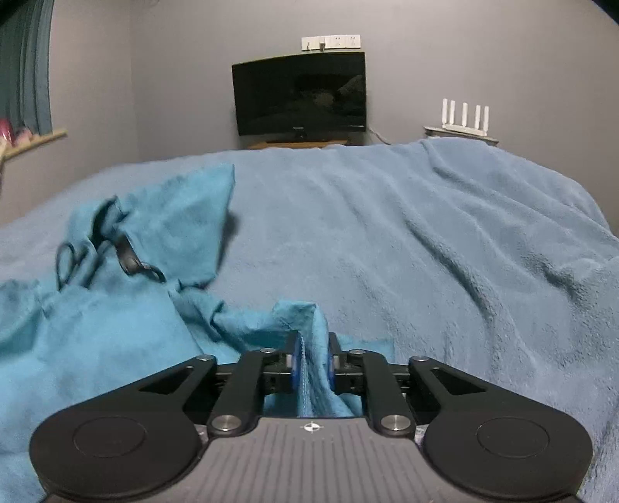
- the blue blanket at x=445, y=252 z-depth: 30.8 centimetres.
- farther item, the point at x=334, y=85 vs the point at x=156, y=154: The point at x=156, y=154.
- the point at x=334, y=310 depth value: 24.6 centimetres.
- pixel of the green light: Not in this picture.
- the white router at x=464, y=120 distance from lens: 138.7 centimetres.
